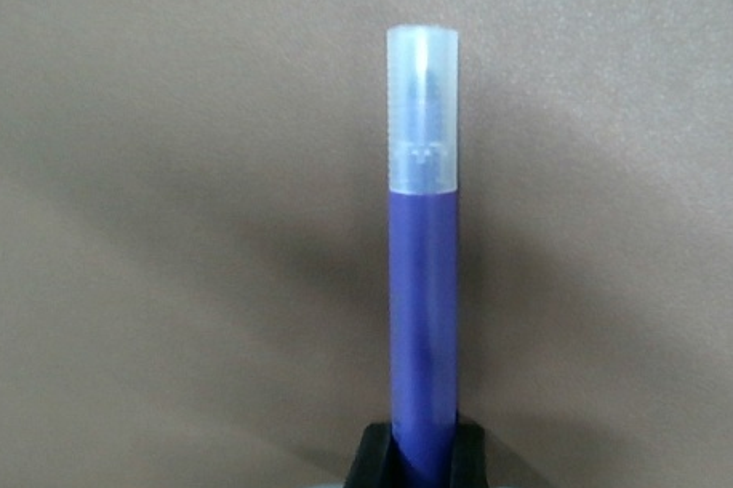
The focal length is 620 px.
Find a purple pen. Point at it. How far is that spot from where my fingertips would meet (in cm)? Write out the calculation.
Where the fingertips would meet: pixel (422, 465), depth ≈ 16.4 cm
Purple pen: pixel (421, 52), depth ≈ 12.2 cm
Ahead = object depth − fingertip depth = 12.2 − 16.4 = -4.2 cm
Right of the fingertips ≈ 0.3 cm
Down from the fingertips ≈ -9.7 cm
Distance = √(ahead² + right² + down²) = √((-4.2)² + 0.3² + (-9.7)²) = 10.6 cm
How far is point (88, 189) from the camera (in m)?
0.144
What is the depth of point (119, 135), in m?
0.141
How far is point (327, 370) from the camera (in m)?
0.149
